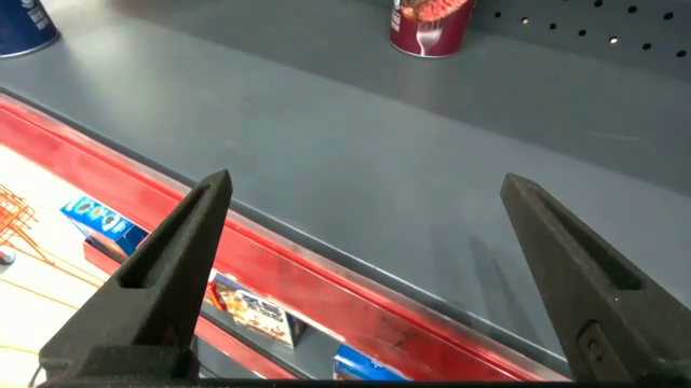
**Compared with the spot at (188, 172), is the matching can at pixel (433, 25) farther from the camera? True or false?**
True

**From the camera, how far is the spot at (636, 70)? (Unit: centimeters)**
33.4 centimeters

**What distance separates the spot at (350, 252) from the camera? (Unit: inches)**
7.5 inches

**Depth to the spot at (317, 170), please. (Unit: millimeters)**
231 millimeters

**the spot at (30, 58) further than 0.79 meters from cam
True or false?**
False

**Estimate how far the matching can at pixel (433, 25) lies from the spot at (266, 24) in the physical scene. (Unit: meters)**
0.177 meters

